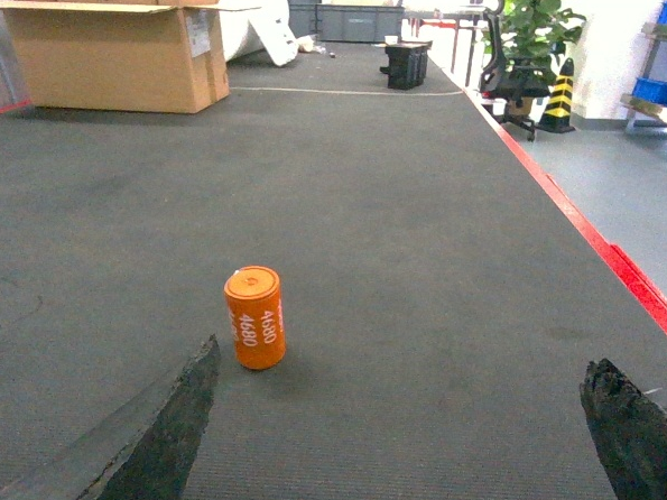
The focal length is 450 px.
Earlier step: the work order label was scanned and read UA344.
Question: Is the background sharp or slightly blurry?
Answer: Slightly blurry

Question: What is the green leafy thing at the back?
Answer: Plant

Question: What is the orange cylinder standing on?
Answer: A dark grey surface

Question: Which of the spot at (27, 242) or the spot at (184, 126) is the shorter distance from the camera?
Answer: spot at (27, 242)

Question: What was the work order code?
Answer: UA344

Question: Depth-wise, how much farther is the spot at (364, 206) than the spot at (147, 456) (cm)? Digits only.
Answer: 63.0

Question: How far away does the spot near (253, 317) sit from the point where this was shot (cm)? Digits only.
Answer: 36.1

